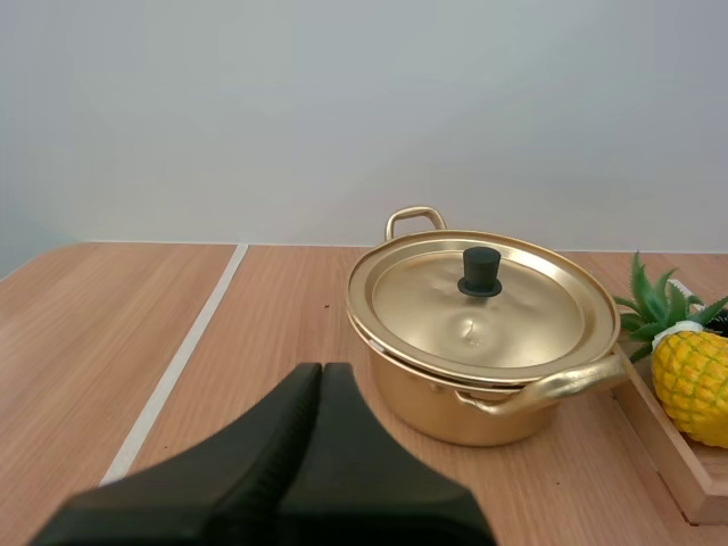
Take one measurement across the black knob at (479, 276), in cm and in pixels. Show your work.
Physical size ~ 3.2 cm
Edges: (479, 246), (479, 296)
Size in pixels = 296 - 246 = 50 px
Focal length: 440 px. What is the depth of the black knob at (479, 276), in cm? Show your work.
Distance from the camera = focal length * physical size / size in pixels = 440 * 3.2 / 50 = 28.2 cm
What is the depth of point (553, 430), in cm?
28.3
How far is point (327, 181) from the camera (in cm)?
46.2
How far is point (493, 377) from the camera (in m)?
0.219
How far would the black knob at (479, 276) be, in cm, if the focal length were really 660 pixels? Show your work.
Distance from the camera = focal length * physical size / size in pixels = 660 * 3.2 / 50 = 42.2 cm
